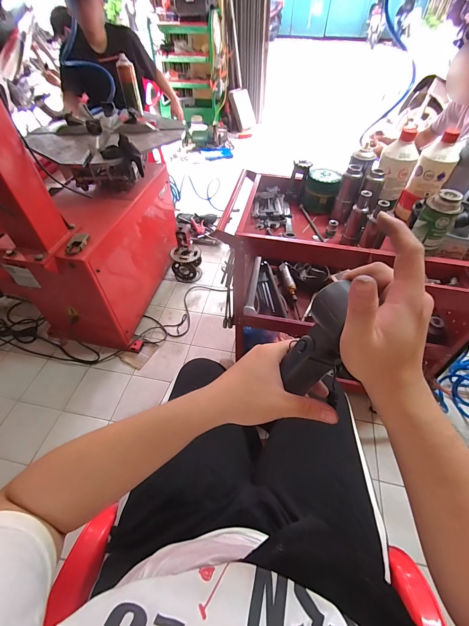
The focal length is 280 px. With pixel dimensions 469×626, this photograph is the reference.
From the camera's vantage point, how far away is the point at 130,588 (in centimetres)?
26.5

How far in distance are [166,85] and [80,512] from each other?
286.1 centimetres

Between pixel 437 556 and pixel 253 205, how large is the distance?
851 mm

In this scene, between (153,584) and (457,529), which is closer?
(457,529)

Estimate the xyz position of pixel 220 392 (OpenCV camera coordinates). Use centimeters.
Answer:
(-1.6, 8.7, 30.9)

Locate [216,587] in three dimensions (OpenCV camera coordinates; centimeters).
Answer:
(-1.8, 27.5, 28.5)

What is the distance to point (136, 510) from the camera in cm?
44.7

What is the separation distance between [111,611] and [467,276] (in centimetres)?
79.1

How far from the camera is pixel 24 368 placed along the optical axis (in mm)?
1279

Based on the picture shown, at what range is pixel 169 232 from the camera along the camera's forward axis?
1.889 meters

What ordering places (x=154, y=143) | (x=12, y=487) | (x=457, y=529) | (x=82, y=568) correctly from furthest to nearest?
(x=154, y=143) → (x=82, y=568) → (x=12, y=487) → (x=457, y=529)

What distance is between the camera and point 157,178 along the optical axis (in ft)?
4.552

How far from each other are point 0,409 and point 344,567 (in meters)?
1.354

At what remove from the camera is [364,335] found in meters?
0.233

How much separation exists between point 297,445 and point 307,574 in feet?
0.684

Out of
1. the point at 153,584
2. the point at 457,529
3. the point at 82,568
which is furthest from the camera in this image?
the point at 82,568

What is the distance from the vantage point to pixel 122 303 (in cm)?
142.8

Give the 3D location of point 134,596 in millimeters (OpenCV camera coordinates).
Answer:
(-91, 258, 257)

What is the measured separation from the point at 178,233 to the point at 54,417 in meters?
1.013

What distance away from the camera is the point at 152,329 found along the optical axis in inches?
55.71

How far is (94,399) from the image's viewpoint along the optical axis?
1194 millimetres

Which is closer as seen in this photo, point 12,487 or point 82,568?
point 12,487

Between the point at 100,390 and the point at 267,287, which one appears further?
the point at 100,390
